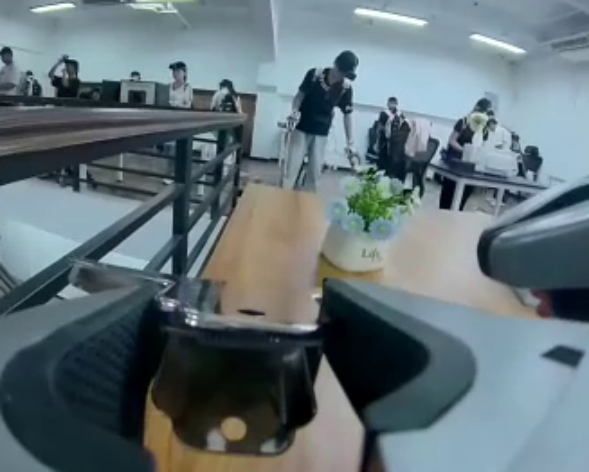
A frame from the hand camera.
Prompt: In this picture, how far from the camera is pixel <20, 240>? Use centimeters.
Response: Roughly 234.6 centimeters.

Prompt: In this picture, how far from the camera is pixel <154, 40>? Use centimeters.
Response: Roughly 354.1 centimeters.

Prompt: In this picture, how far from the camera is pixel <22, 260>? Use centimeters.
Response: Roughly 247.1 centimeters.

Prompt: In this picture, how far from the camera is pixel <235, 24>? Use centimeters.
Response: Roughly 368.7 centimeters.

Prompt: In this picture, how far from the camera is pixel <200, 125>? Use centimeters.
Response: Roughly 76.1 centimeters.

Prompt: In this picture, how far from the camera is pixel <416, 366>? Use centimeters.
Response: Roughly 7.7 centimeters.

